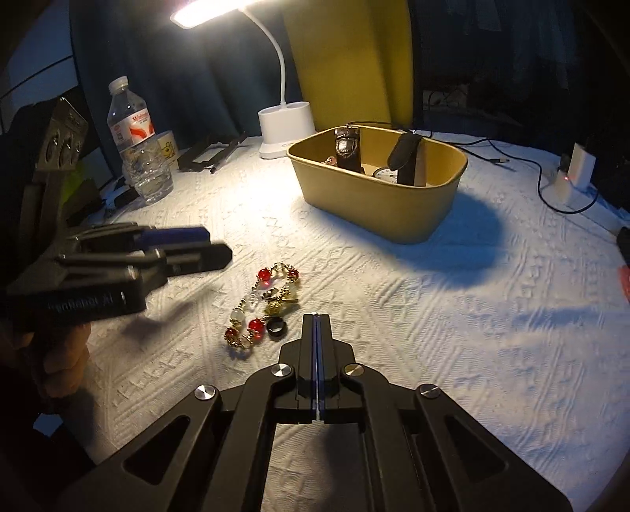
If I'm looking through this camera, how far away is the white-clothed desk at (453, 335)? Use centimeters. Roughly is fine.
The depth is 12 centimeters.
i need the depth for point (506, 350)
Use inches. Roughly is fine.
Estimated at 4 inches.
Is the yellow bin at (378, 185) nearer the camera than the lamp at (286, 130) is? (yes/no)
Yes
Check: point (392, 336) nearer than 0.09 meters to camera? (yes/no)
No
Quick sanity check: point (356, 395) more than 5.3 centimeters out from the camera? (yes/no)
Yes
